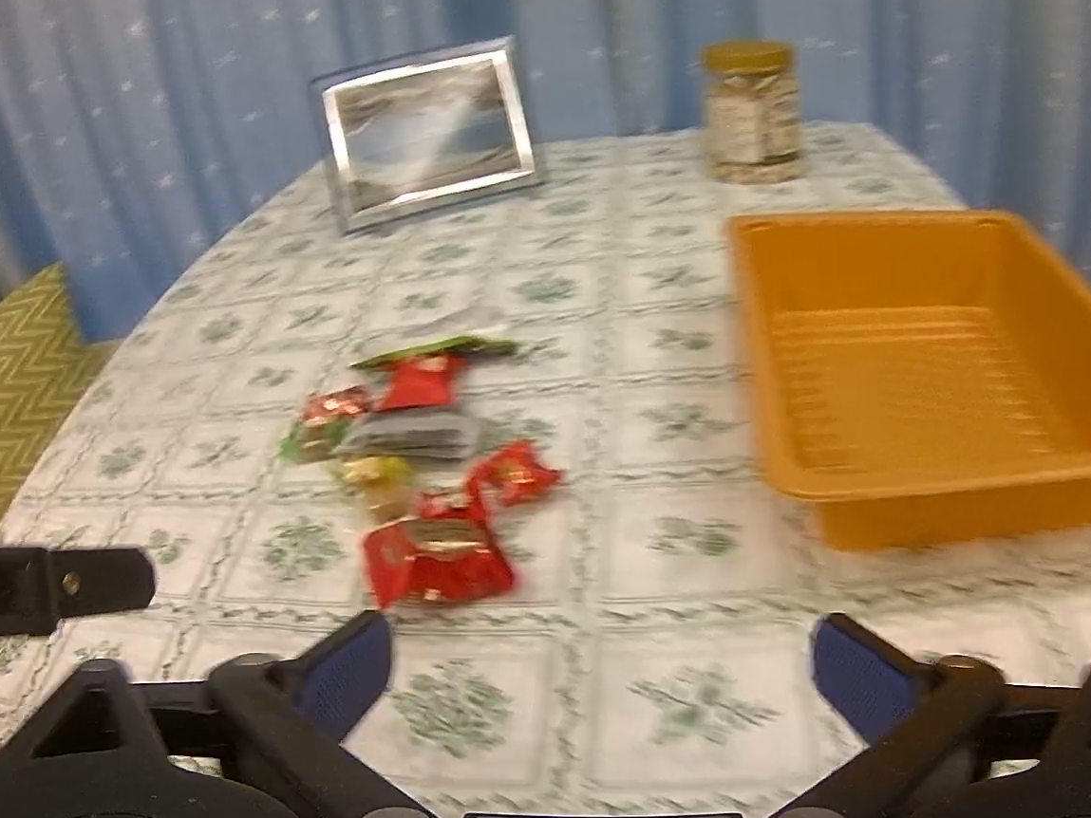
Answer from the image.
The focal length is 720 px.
> If a slot were just wide enough for the red snack packet at (416, 558) to pass through, could the gold-lidded nut jar at (748, 79) pass through it too?
A: yes
B: no
B
> Reading across the image the way English is read, which one comes earlier, the gold-lidded nut jar at (748, 79) or the red snack packet at (416, 558)?
A: the red snack packet
B: the gold-lidded nut jar
A
> Explaining to a person looking back at the camera: is the gold-lidded nut jar at (748, 79) on their left or right relative to the red snack packet at (416, 558)?
A: right
B: left
B
> If a sorter got both items wrong, which would it have put in the 'large' bin: the red snack packet at (416, 558) or the gold-lidded nut jar at (748, 79)?
A: the red snack packet
B: the gold-lidded nut jar
A
